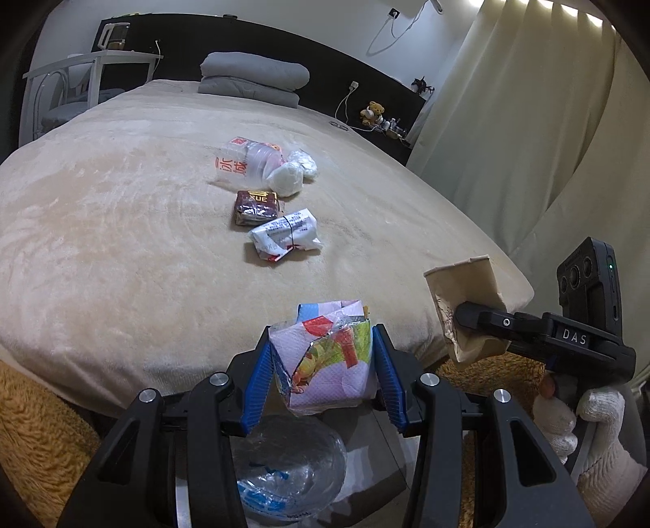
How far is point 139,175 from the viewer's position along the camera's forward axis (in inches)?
10.16

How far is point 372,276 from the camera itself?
31.4 cm

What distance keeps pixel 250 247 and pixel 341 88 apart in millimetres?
2076

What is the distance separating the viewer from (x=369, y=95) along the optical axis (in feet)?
5.924

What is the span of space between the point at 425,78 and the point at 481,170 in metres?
1.393

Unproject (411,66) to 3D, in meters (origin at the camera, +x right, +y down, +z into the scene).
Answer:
(0.819, -1.965, 1.702)

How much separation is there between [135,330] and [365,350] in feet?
0.554

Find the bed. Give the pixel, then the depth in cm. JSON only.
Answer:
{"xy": [122, 244], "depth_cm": 18.4}

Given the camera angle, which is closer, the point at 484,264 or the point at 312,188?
the point at 484,264

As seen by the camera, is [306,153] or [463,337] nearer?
[463,337]

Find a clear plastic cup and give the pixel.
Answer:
(248, 167)

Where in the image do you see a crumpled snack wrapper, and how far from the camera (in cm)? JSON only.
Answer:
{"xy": [325, 366], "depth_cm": 10.3}

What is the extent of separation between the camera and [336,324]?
0.109 meters

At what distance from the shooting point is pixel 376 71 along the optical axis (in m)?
1.654

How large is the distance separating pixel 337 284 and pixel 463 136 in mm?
1837

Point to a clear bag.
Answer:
(284, 471)

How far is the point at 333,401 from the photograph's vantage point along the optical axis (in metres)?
0.101

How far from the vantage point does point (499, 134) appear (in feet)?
3.792

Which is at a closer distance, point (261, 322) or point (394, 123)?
point (261, 322)

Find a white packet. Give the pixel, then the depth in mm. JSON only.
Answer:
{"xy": [284, 236], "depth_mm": 257}

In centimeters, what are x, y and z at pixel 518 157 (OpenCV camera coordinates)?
(114.8, -67.9, 105.8)

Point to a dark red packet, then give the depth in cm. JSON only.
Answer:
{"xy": [256, 207], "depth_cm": 27.2}

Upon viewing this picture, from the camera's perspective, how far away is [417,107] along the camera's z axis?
2.006 meters
